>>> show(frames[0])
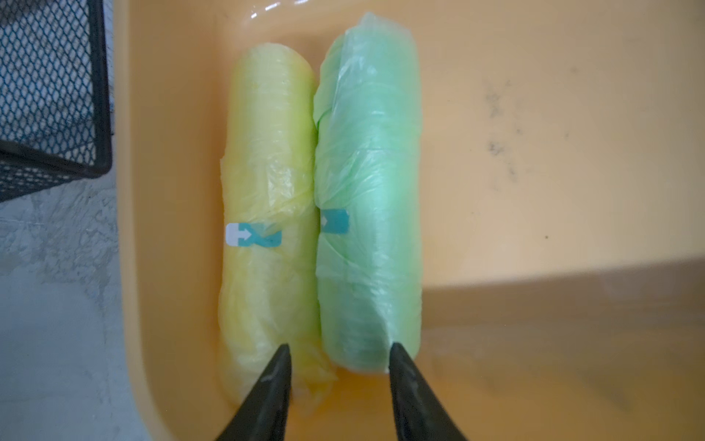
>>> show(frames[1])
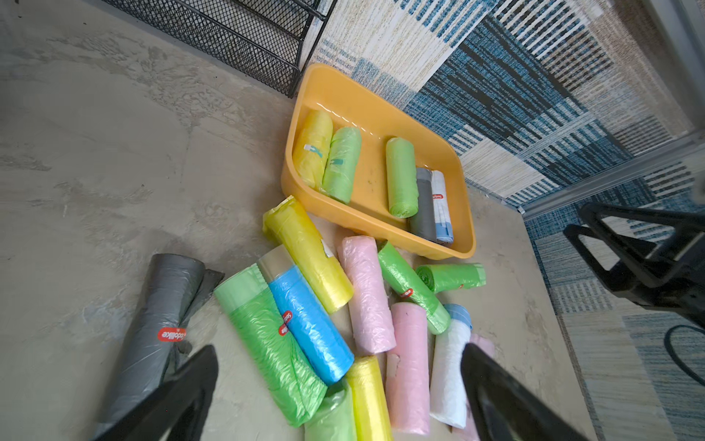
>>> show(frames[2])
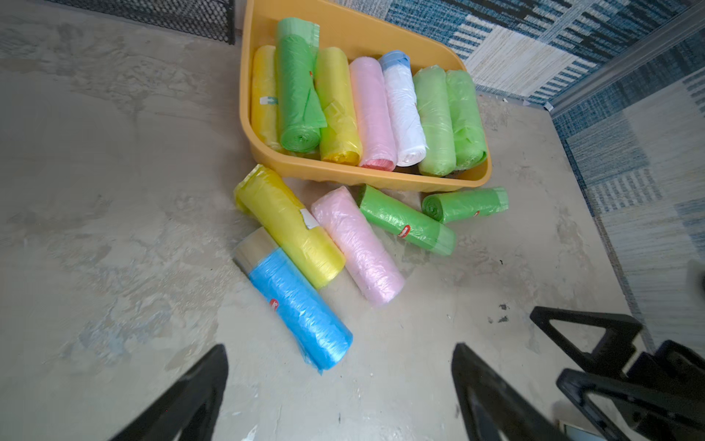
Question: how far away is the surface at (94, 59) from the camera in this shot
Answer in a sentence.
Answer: I'd say 10.9 inches.

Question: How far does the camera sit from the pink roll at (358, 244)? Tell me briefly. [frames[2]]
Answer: Estimated at 10.8 inches.

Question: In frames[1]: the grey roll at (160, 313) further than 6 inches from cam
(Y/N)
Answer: Y

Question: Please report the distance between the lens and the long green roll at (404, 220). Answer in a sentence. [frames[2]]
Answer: That's 12.3 inches.

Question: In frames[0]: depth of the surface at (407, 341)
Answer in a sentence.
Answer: It's about 3.8 inches away.

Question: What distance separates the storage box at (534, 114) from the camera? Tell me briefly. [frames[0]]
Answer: Roughly 5.5 inches.

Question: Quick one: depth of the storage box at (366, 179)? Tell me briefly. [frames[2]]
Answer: Depth: 11.4 inches.

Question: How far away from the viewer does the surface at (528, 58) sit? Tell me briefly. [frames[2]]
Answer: Approximately 19.8 inches.

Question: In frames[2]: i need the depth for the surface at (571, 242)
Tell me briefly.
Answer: About 19.3 inches.

